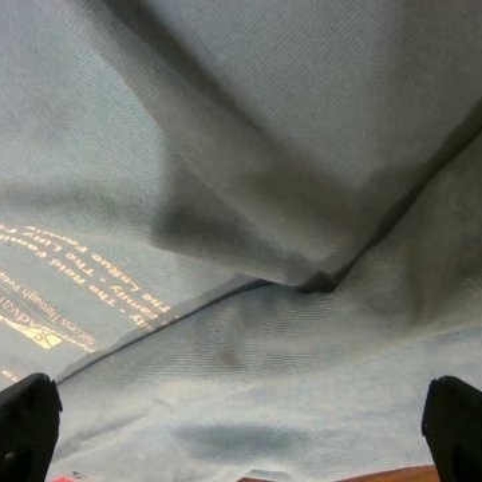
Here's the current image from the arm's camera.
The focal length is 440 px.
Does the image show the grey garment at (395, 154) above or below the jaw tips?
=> above
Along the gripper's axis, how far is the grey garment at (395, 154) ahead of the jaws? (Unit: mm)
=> 34 millimeters
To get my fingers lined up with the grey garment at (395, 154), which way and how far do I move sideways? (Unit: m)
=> 0.038 meters right
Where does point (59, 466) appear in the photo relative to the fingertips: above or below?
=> below
